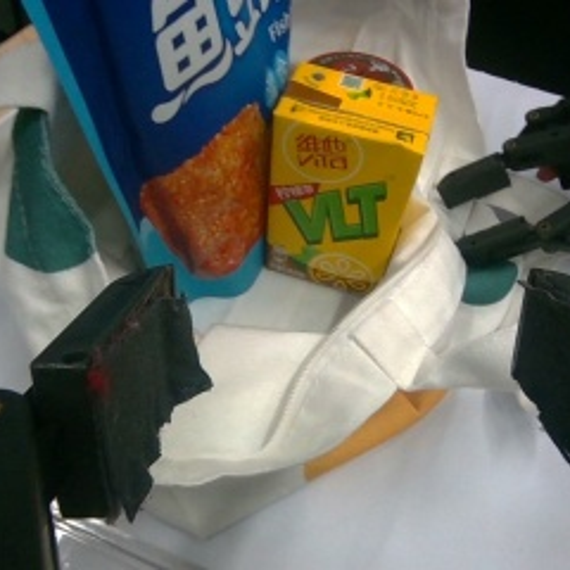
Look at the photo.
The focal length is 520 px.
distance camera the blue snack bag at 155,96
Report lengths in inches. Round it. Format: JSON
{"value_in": 6}
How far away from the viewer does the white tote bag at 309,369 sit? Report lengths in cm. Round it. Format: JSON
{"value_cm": 20}
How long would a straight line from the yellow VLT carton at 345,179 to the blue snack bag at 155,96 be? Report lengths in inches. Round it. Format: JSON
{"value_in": 4}
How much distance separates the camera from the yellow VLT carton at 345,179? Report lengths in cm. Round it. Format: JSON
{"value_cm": 22}
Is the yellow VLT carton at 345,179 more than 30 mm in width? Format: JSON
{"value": true}
